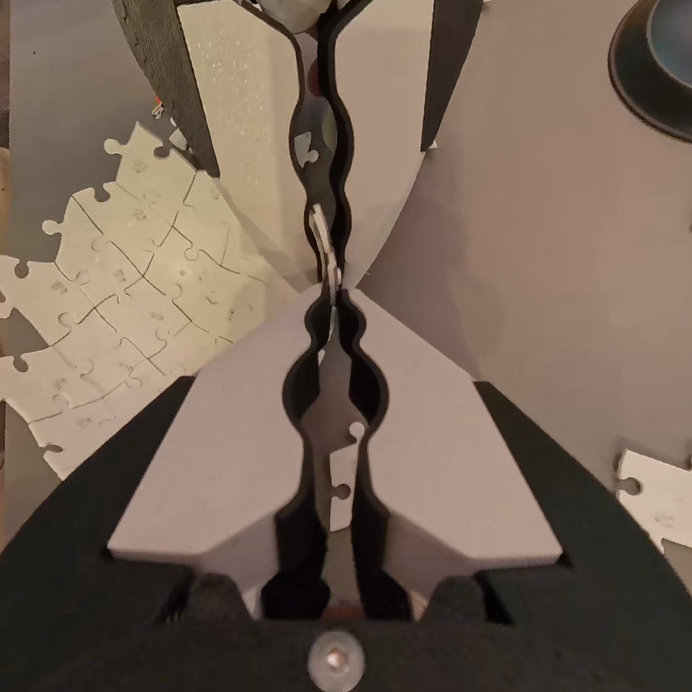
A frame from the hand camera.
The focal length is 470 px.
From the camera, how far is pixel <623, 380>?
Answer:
0.166 m
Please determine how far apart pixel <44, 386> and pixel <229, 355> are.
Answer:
0.116 m
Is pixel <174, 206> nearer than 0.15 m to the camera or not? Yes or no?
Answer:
no
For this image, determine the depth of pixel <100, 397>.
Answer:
0.183 m
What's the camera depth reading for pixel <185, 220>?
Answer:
0.199 m
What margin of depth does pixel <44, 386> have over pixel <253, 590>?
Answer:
0.101 m
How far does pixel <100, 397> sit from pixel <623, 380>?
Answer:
0.193 m
